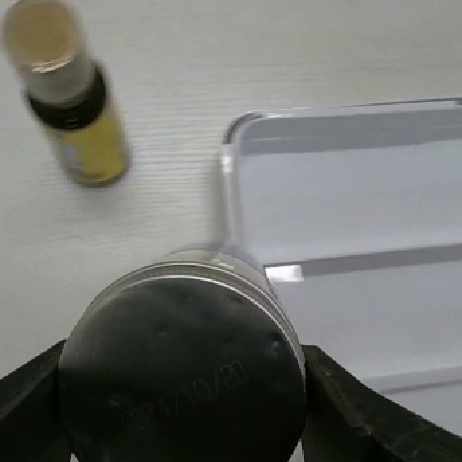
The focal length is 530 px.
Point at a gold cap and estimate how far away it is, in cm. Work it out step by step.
Location: (43, 39)
Edge pixels: (15, 67), (82, 33)
Apparent size = √((82 - 15)² + (67 - 33)²) = 75 px
Actual size ≈ 2.6 cm
Distance from the camera = focal length · actual size / apparent size = 530 · 2.6 / 75 = 18.4 cm
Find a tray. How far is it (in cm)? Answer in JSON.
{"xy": [403, 224], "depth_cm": 34.1}
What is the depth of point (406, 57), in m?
0.35
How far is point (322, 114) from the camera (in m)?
0.29
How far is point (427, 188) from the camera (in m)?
0.34
